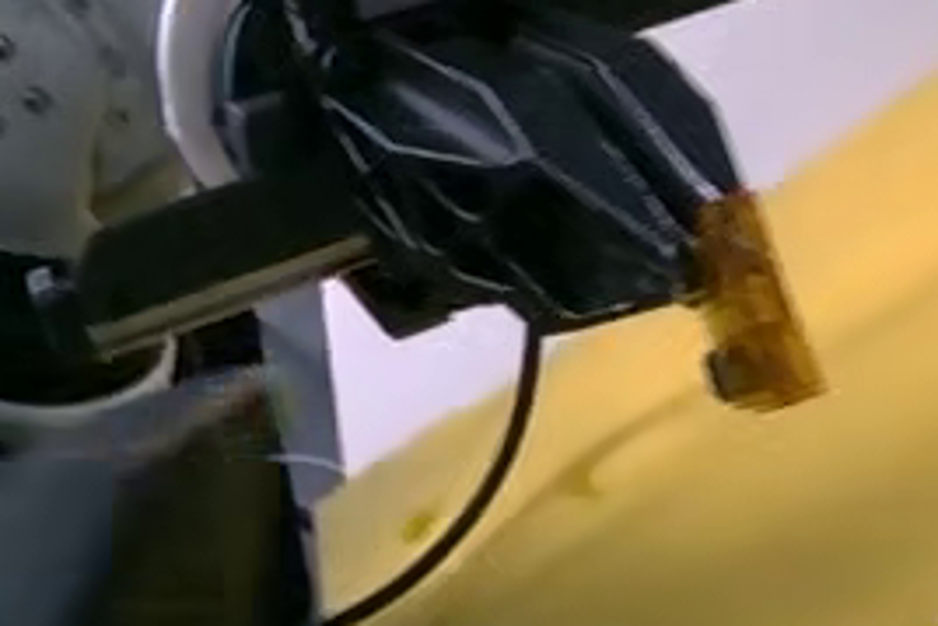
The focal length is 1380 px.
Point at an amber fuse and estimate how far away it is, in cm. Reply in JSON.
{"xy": [754, 309], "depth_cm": 12.3}
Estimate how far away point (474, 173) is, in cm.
14.6
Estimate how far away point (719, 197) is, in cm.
12.9
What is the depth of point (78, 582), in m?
0.071
